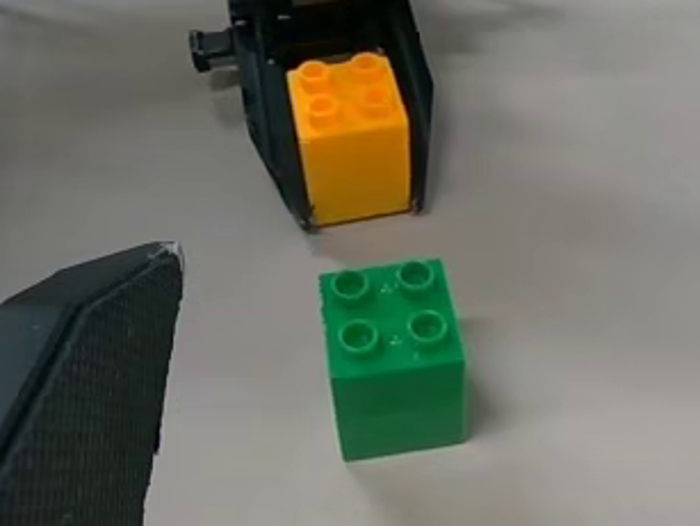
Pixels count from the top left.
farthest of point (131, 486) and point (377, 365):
point (377, 365)
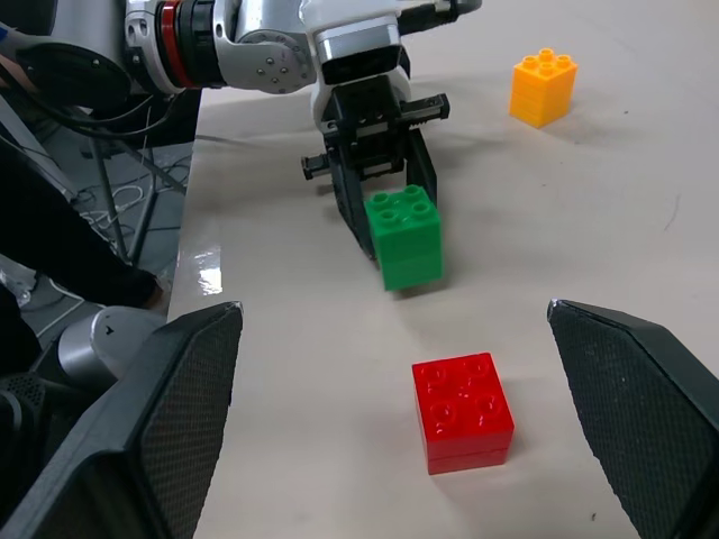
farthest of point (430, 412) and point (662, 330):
point (430, 412)
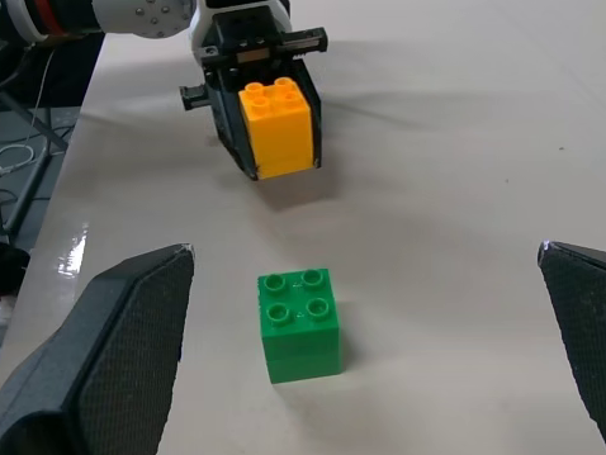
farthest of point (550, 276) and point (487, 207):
point (487, 207)
